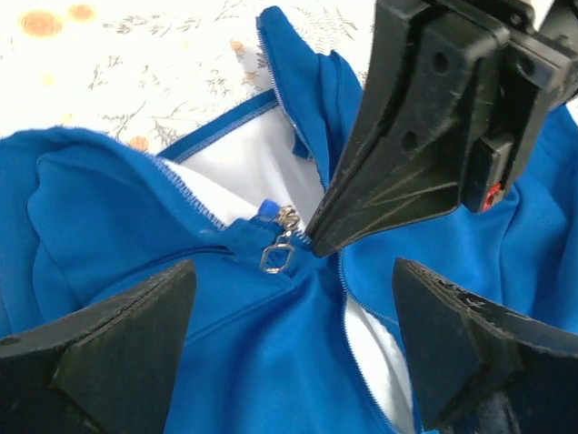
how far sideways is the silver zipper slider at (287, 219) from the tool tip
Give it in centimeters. left: 0.4 centimeters
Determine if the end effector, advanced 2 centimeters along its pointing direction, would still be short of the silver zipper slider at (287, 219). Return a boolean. true
